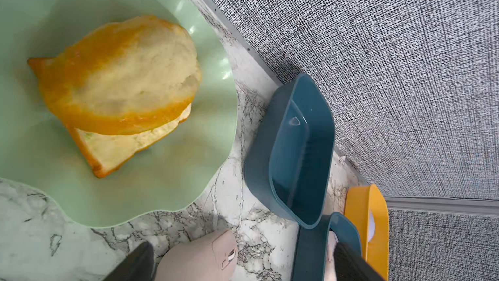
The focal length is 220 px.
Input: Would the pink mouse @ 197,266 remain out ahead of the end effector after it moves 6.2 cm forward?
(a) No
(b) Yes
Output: b
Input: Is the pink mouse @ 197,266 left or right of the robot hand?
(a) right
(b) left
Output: b
